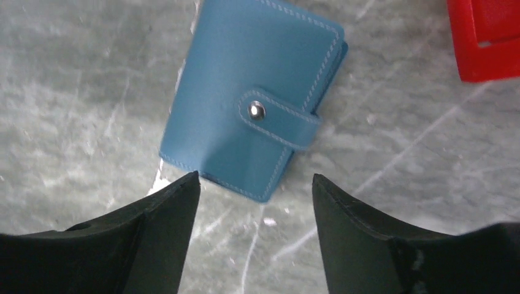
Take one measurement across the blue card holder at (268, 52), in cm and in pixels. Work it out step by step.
True size ≈ 7.7 cm
Edges: (184, 70), (320, 120)
Apparent size = √((320 - 184)² + (120 - 70)²) = 145 px
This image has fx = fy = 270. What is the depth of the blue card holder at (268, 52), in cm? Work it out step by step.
Depth = focal length × true size / apparent size = 270 × 7.7 / 145 = 14.3 cm
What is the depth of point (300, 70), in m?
0.131
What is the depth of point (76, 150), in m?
0.190
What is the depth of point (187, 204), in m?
0.126
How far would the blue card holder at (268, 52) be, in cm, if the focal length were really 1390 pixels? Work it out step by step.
Depth = focal length × true size / apparent size = 1390 × 7.7 / 145 = 73.8 cm
